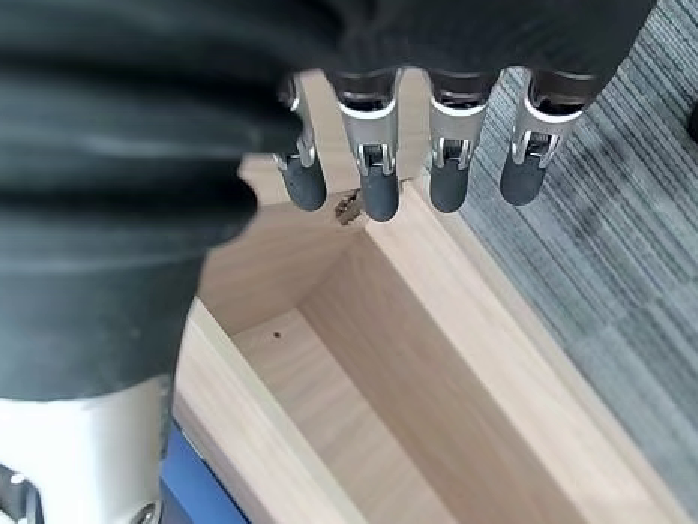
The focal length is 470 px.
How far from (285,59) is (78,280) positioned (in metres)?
0.039

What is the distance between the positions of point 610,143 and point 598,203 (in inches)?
2.85

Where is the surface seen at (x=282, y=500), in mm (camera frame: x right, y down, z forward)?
(-55, 199, 379)

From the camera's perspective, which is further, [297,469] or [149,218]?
[297,469]

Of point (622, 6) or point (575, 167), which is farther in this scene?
point (575, 167)

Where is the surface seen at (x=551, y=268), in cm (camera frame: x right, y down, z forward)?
(28.2, 0.9, 65.1)

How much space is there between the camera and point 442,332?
697 millimetres

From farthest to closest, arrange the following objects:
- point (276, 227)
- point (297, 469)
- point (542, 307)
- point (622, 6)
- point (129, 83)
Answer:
point (542, 307) → point (276, 227) → point (297, 469) → point (622, 6) → point (129, 83)

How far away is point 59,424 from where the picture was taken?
0.237 ft

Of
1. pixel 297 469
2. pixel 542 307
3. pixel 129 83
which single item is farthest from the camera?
pixel 542 307

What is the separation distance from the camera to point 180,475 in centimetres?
38.8

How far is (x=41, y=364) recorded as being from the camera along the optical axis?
65 millimetres

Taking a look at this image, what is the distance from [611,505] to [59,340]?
0.761 m

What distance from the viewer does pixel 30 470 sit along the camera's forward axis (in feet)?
0.257

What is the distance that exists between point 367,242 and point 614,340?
1.226ft

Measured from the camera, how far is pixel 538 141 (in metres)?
0.141

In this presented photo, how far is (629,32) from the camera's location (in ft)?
0.271

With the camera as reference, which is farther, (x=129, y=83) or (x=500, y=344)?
(x=500, y=344)

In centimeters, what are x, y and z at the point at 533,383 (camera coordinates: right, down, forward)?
(25.8, 17.0, 64.0)

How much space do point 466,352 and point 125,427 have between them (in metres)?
0.649

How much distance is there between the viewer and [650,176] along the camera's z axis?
0.565 meters

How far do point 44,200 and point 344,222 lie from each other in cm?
57.3

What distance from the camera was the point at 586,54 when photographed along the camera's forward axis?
8.7 cm
